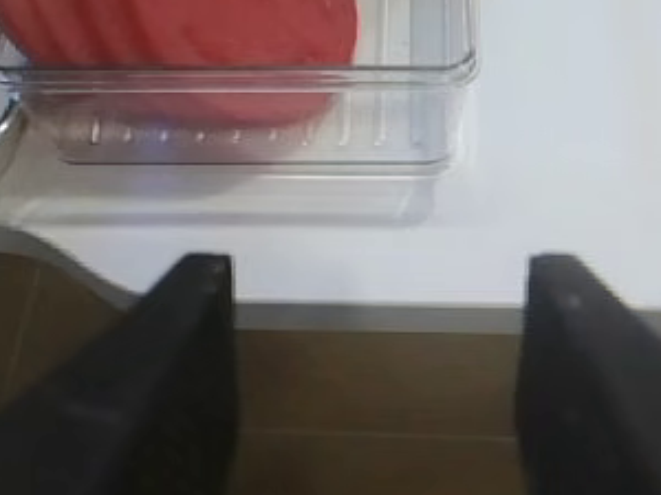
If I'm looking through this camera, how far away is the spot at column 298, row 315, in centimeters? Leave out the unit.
30.4
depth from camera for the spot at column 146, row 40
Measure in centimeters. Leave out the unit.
28.9
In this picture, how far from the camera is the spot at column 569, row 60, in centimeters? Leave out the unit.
33.3
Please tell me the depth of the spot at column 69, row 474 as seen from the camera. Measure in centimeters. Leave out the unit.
7.5
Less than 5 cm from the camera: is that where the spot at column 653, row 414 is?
No.
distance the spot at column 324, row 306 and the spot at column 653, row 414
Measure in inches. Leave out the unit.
8.6
